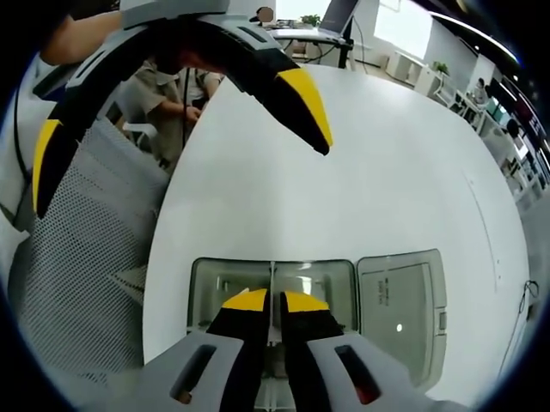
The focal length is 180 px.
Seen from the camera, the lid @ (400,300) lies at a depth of 4.6 inches.
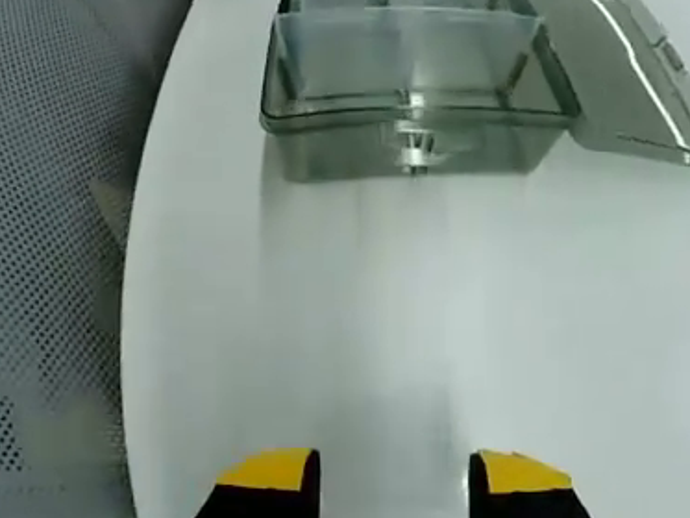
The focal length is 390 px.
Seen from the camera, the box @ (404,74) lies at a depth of 6.7 inches.
